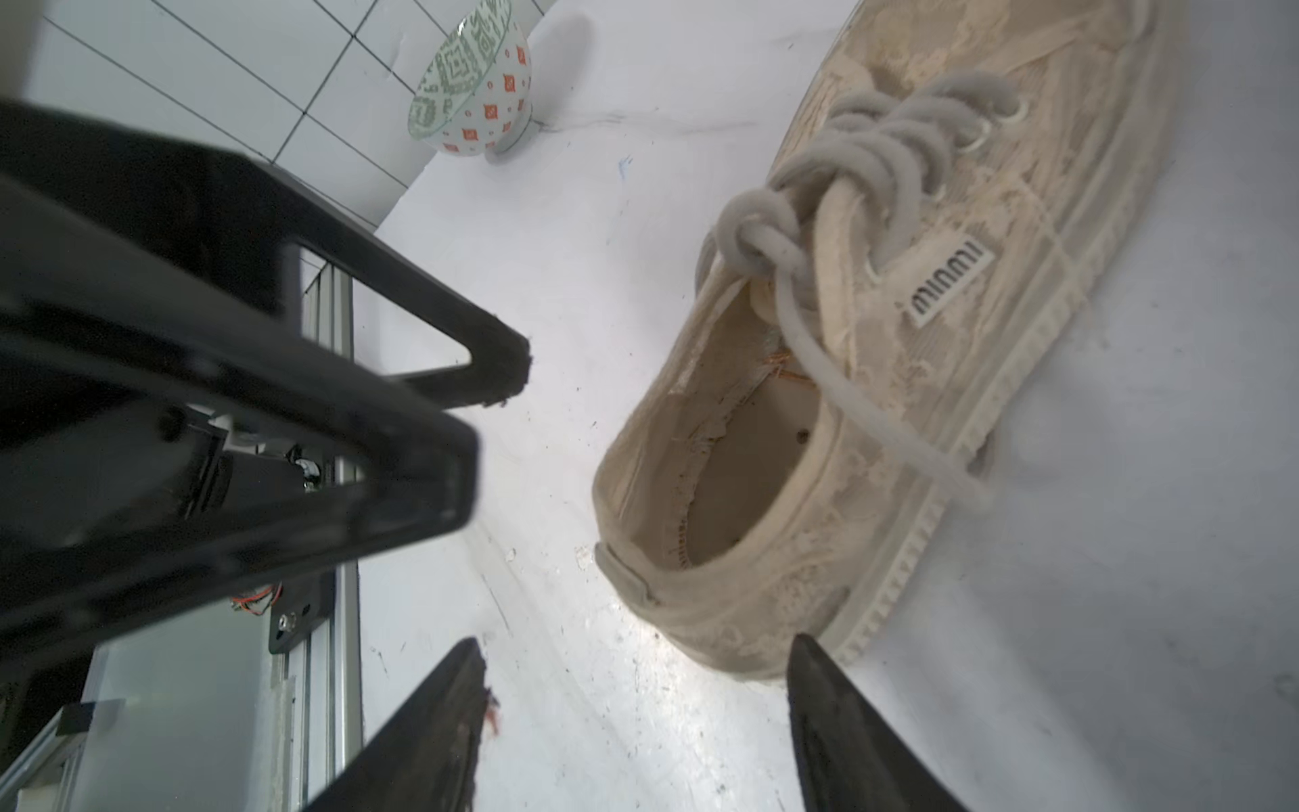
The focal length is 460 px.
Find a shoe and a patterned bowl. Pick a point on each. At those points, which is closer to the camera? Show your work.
Shoe: at (913, 258), depth ≈ 10.6 cm
Patterned bowl: at (471, 116), depth ≈ 33.1 cm
Comparison: 10.6 < 33.1
Answer: shoe
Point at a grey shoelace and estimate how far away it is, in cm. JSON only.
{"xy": [886, 142], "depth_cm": 10.4}
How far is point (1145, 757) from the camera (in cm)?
10.7
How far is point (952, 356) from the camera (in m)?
0.108
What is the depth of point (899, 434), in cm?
9.7
